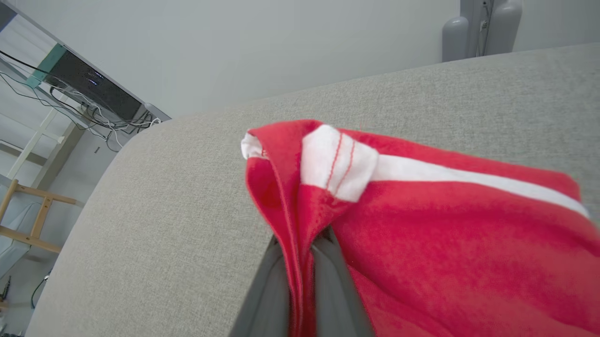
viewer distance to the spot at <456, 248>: 4 inches
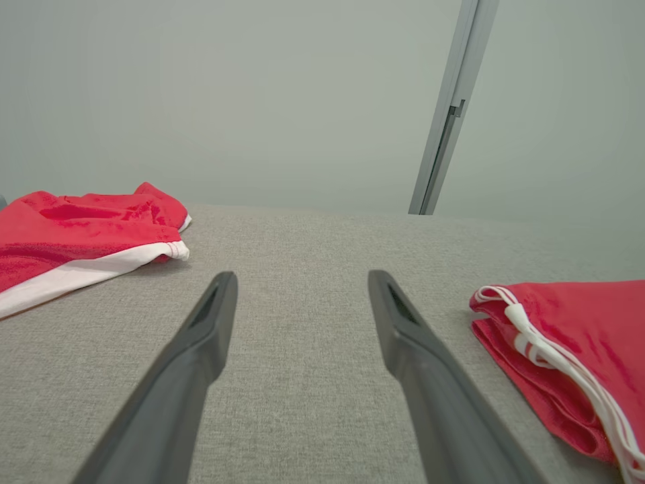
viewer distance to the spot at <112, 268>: 11 inches
